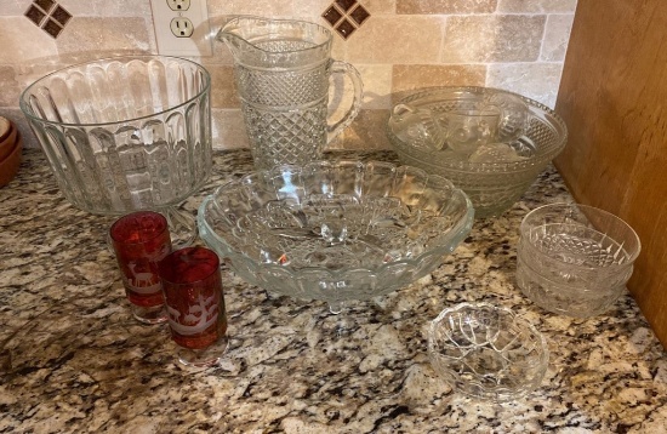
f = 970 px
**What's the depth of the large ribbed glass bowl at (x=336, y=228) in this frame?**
approx. 39.0 in

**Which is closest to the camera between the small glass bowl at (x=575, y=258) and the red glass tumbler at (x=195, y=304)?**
the red glass tumbler

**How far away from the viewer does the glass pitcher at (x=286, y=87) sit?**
approx. 39.2 in

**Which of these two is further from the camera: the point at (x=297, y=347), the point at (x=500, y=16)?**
the point at (x=500, y=16)

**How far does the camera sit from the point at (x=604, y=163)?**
approx. 38.0 in

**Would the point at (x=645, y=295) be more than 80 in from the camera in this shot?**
no

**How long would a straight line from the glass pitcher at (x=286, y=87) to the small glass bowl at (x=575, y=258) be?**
approx. 13.3 in

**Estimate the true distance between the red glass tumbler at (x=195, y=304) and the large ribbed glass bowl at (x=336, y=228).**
approx. 8.7 in

